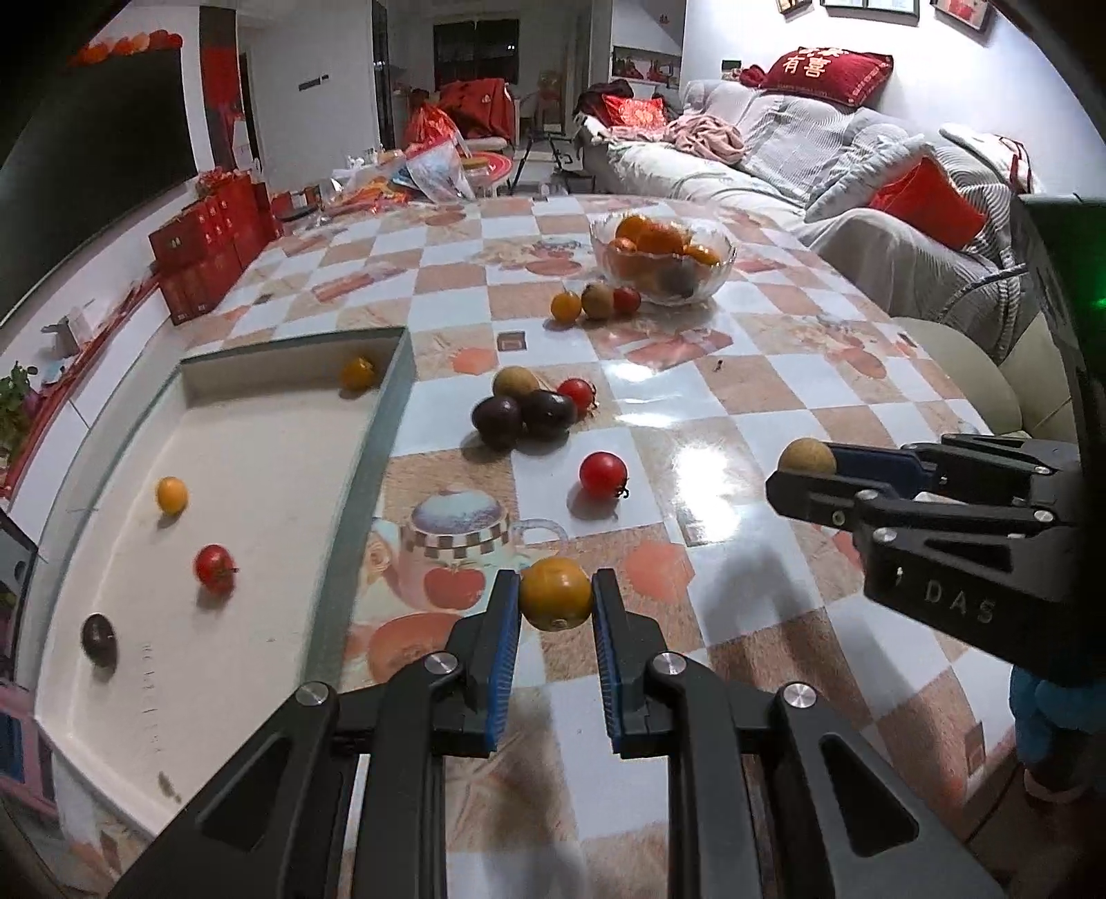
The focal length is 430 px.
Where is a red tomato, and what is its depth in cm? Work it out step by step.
Location: (605, 476)
Edges: (579, 476), (627, 475)
Span in the image = √((627 − 579)² + (476 − 475)²) = 48 px
Physical span ≈ 2.2 cm
Depth = focal length × physical span / span in the image = 430 × 2.2 / 48 = 19.7 cm
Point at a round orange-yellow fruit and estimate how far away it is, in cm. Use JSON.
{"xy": [554, 591], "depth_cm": 11.2}
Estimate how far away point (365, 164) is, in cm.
92.1
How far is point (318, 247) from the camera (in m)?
0.431
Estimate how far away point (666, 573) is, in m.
0.179
